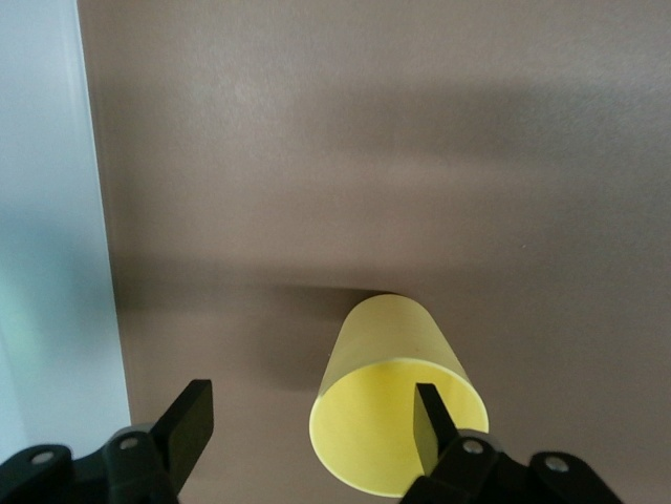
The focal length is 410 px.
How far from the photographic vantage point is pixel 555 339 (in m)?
0.247

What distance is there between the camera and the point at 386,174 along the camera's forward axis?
0.218m

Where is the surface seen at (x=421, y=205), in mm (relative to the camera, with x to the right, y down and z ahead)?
(46, -28, 223)

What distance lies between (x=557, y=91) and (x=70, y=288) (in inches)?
10.47

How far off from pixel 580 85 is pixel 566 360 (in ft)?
0.524

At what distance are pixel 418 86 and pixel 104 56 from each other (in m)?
0.160

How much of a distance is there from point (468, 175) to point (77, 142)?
0.202 m

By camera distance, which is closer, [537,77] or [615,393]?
[537,77]

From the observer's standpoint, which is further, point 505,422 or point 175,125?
point 505,422

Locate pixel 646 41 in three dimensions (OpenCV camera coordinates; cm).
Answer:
(14.5, -10.1, 19.0)

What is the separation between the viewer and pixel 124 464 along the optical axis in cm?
9.8

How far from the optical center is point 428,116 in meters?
0.207

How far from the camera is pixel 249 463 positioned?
0.968 ft

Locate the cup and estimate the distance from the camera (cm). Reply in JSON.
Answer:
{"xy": [388, 419], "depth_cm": 22.7}

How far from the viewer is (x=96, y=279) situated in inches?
9.14

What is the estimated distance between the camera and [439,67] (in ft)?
0.652

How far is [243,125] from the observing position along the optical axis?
213 millimetres

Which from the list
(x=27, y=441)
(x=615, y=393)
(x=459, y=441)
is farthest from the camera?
(x=615, y=393)
